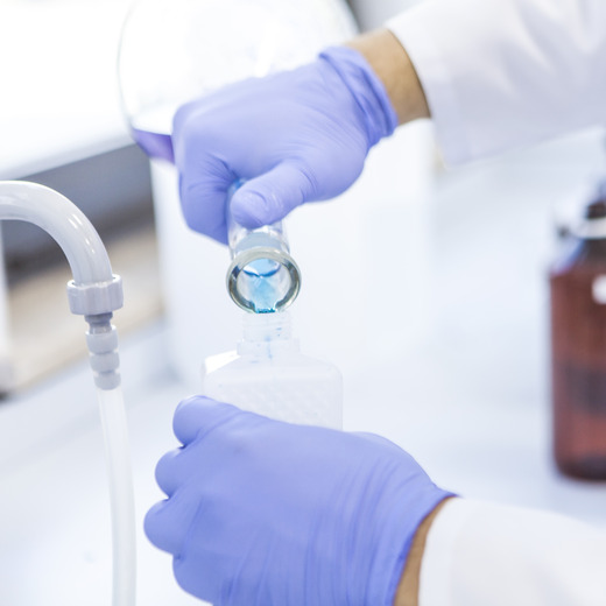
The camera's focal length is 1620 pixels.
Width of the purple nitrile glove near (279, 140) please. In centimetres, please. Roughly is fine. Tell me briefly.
8 cm wide.
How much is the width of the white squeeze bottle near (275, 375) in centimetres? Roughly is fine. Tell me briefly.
Looks like 7 cm.
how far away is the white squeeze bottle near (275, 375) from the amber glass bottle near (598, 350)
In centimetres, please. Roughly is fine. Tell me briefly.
About 45 cm.
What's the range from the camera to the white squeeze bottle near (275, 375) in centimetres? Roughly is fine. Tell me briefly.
It's 84 cm away.
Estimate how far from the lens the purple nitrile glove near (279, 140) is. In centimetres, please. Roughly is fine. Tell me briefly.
It's roughly 97 cm from the lens.
